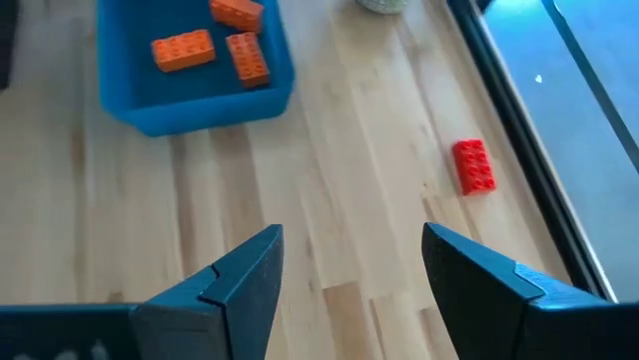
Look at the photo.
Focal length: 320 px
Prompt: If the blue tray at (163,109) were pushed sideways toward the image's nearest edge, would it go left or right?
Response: left

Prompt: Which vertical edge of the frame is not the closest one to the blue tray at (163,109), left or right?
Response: right

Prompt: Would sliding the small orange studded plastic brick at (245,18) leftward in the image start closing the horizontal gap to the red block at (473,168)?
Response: no

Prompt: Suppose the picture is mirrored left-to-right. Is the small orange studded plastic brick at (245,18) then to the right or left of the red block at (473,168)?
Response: right

